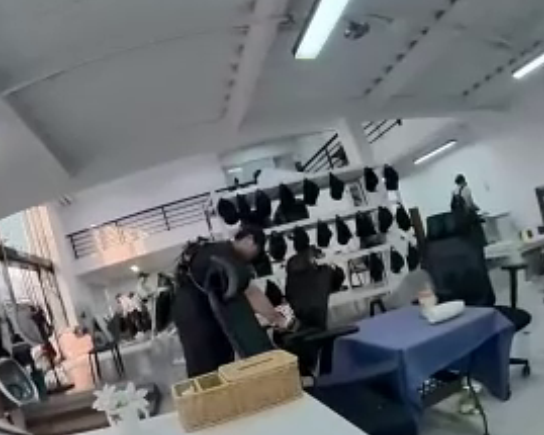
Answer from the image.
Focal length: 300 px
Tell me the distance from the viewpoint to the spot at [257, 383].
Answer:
Approx. 652mm.
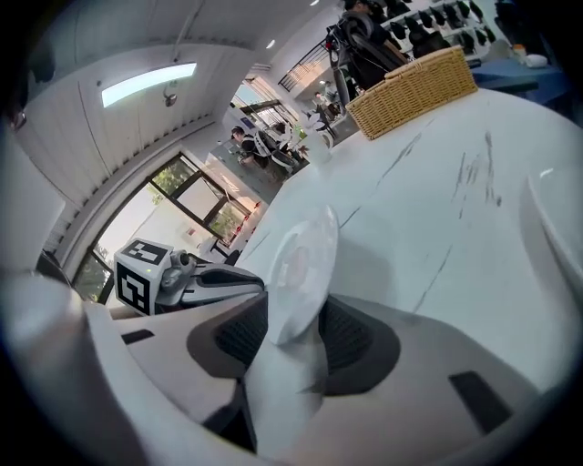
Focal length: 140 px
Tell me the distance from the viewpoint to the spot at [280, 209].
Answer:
Approx. 395mm.
